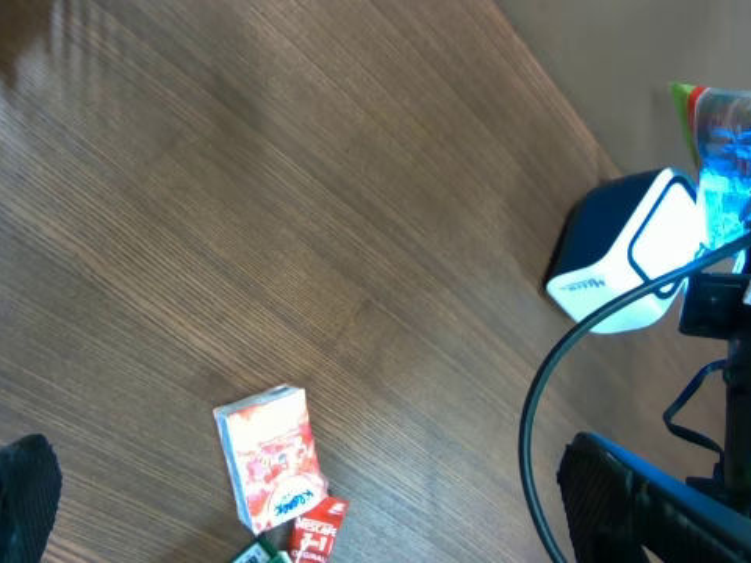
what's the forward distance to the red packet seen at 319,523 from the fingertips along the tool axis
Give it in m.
about 0.158 metres
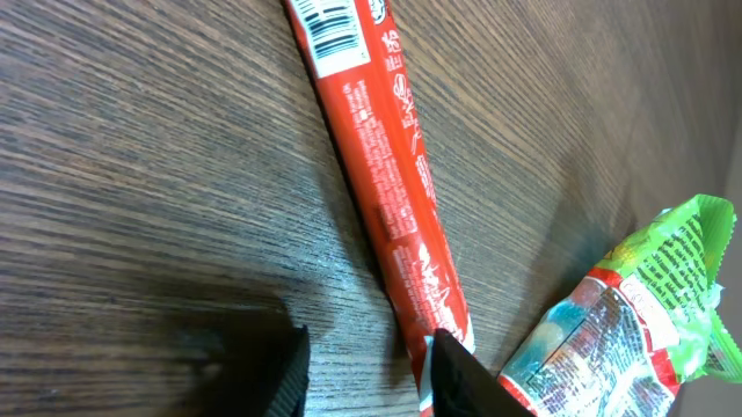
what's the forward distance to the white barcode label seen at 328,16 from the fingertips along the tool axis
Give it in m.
about 0.019 metres
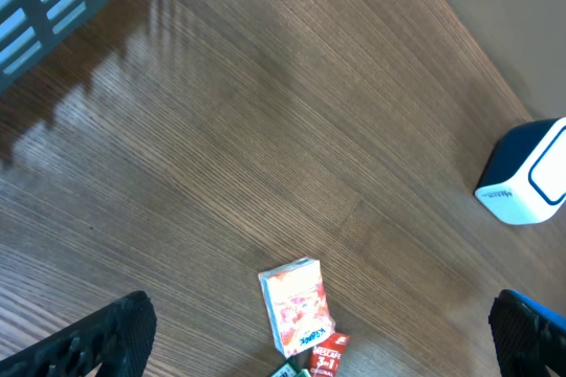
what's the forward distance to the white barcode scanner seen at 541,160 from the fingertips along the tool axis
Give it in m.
about 0.297 metres
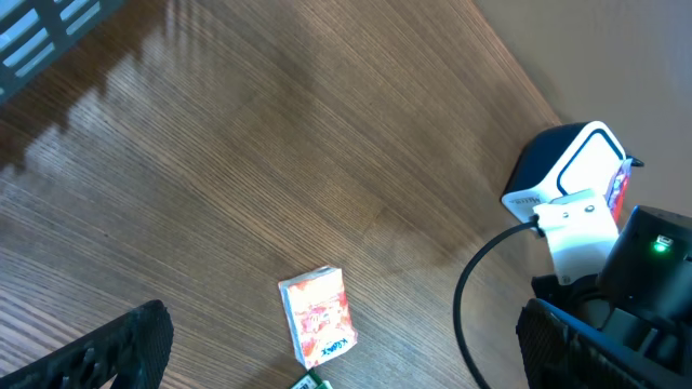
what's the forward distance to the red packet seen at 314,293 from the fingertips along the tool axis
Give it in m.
about 0.156 metres
